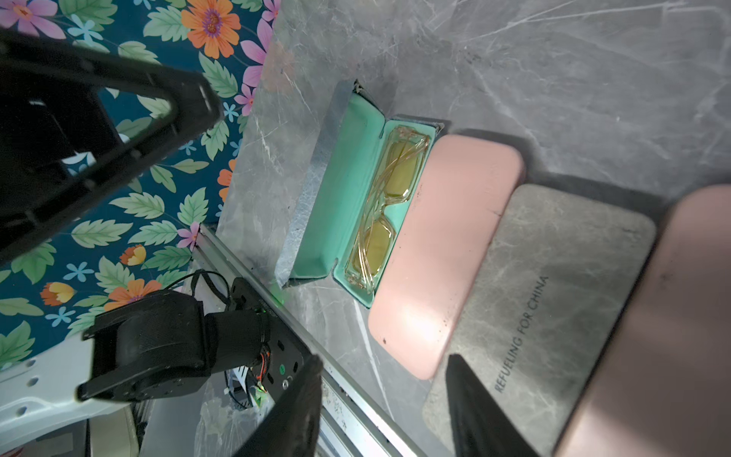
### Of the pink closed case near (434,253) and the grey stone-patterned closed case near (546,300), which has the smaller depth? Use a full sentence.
For the pink closed case near (434,253) versus the grey stone-patterned closed case near (546,300), closer to the camera is the grey stone-patterned closed case.

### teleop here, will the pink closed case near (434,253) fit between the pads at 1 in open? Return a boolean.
False

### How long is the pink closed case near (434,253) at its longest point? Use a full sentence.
Lengthwise, the pink closed case near (434,253) comes in at around 6 in.

